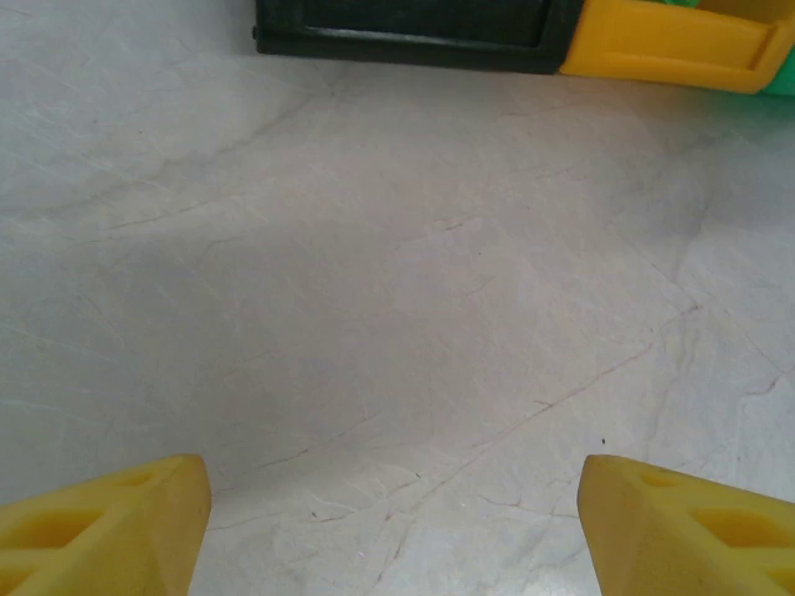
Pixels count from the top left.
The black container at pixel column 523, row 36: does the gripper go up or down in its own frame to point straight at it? Up.
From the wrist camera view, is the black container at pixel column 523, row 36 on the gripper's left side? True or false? False.
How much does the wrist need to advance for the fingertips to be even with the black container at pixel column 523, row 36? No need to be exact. Approx. 0.14m.
